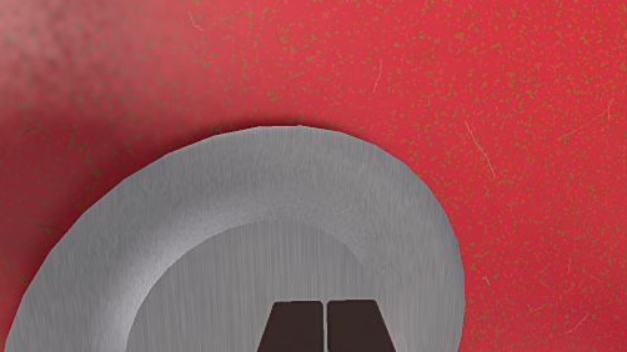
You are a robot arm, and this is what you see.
Input: how far in front of the tool tip is the plate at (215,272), along the approach
A. 9.1 cm
B. 6.2 cm
C. 4.2 cm
Output: A
Input: Should the TCP slide left or right to align with the plate?
A. right
B. left
Output: B
